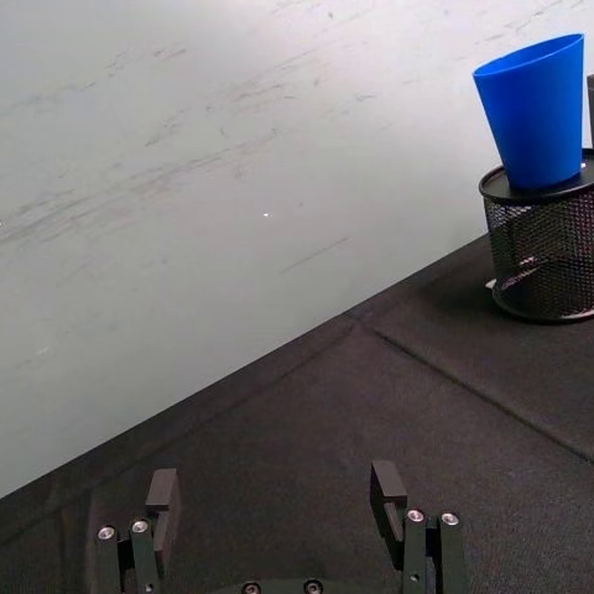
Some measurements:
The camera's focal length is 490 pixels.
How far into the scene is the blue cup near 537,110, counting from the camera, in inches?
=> Estimated at 11.8 inches.
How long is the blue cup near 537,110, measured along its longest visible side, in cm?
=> Roughly 9.8 centimeters at its longest.
